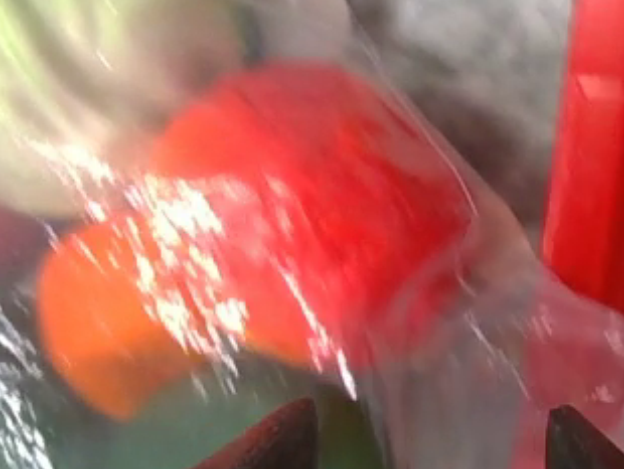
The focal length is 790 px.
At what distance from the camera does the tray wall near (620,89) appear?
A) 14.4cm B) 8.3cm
A
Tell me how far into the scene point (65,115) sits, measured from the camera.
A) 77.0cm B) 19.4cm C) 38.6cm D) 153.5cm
B
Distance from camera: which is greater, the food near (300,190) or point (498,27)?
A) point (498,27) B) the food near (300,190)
A
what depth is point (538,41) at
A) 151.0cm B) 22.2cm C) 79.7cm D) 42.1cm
B
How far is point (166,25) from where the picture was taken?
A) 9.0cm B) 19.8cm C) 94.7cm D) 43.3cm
B
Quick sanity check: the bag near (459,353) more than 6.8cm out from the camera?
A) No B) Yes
B
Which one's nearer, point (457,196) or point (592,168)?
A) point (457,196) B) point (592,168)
B
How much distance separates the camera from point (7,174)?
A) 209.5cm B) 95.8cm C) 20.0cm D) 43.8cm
C
